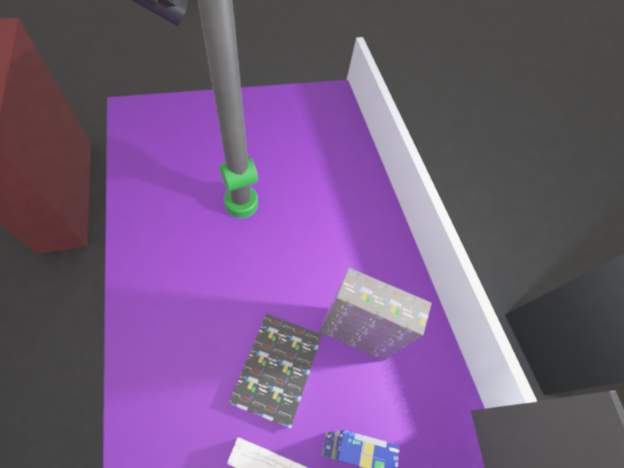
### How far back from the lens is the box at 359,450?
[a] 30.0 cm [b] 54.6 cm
b

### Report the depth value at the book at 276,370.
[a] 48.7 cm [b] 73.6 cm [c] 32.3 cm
b

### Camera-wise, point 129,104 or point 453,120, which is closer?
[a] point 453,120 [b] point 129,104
b

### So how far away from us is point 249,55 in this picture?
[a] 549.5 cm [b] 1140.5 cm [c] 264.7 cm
c

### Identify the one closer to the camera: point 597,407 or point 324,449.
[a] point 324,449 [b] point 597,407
b

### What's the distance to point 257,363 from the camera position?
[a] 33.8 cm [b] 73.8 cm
b

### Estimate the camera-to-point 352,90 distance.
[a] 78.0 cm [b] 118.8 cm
b

